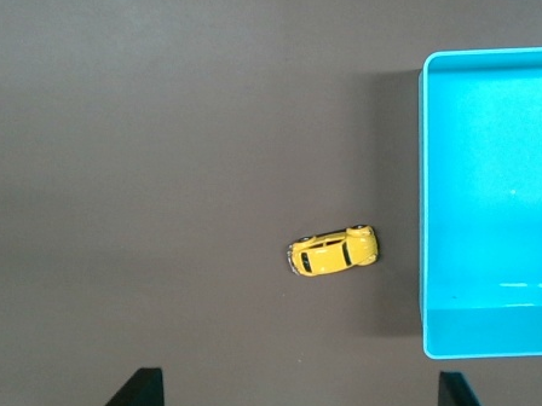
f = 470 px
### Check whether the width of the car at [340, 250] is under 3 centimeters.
No

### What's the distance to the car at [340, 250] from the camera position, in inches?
It's 22.0 inches away.

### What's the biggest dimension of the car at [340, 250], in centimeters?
close to 11.1 centimeters

